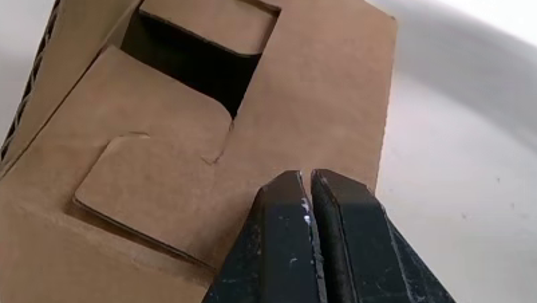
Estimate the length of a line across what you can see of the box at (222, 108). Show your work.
Physical size ≈ 7.3 cm
Edge pixels: (43, 37), (376, 170)
Apparent size = √((376 - 43)² + (170 - 37)²) = 359 px
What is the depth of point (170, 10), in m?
0.125
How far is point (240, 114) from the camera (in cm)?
11.1
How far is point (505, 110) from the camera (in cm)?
27.0
